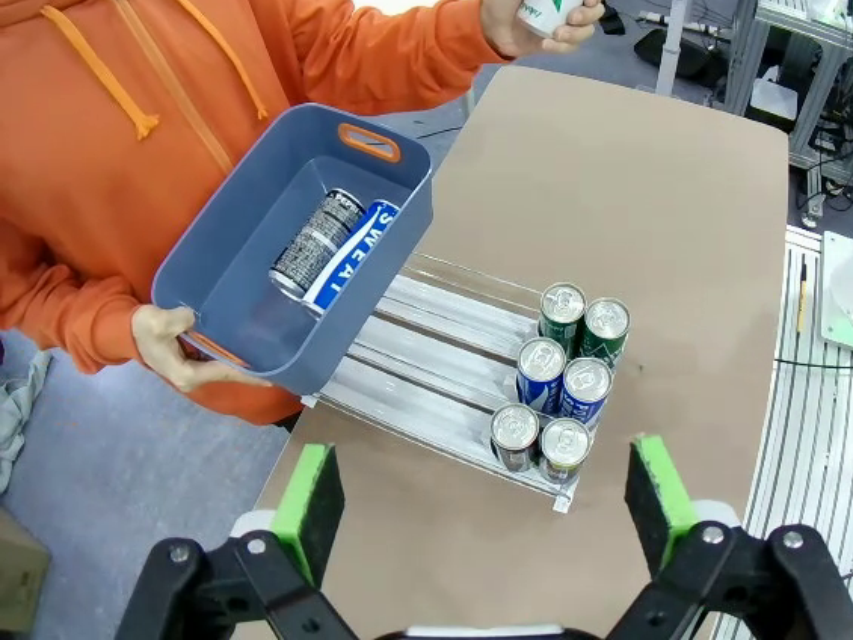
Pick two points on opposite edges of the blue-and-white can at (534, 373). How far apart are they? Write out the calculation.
True size ≈ 4.6 cm
Edge pixels: (518, 371), (561, 378)
Size in the image = √((561 − 518)² + (378 − 371)²) = 44 px
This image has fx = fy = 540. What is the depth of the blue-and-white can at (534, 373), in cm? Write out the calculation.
Distance from the camera = focal length × true size / size in the image = 540 × 4.6 / 44 = 56.5 cm
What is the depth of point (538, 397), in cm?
59.4
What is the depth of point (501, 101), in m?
1.01
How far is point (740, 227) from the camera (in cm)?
81.7
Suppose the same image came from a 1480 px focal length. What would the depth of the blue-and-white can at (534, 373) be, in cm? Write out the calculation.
Distance from the camera = focal length × true size / size in the image = 1480 × 4.6 / 44 = 154.7 cm
